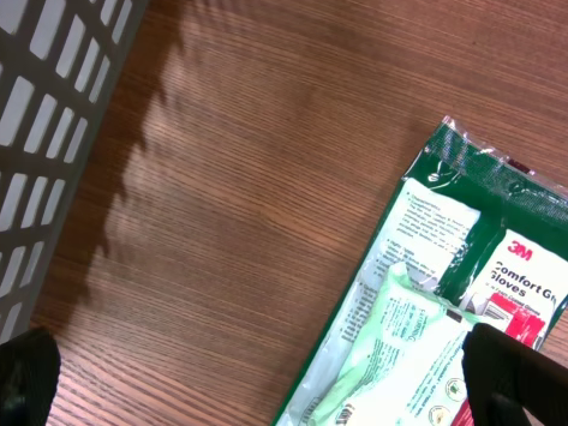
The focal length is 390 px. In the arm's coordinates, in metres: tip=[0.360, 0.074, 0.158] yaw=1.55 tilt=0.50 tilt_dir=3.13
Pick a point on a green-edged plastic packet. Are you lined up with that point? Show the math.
Green-edged plastic packet: at (489, 235)
Going straight down, the gripper lands at: (260, 271)
Offset right in the image ≈ 0.149 m
Offset up in the image ≈ 0.026 m
Image right, in the arm's axes = (cos(yaw), sin(yaw)) = (cos(1.55), sin(1.55)) = (0.021, 1.000)
Image up, in the arm's axes = (-sin(yaw), cos(yaw)) = (-1.000, 0.021)
Move = offset right * image right + offset up * image up = 0.149 * (0.021, 1.000) + 0.026 * (-1.000, 0.021) = (-0.023, 0.150) m
New position = tip + move = (0.360, 0.074) + (-0.023, 0.150) = (0.337, 0.224) m
Distance to move = sqrt((-0.023)^2 + 0.150^2) = 0.152 m
Lined up (within 0.02 m)? 0.152 >= 0.02, so no
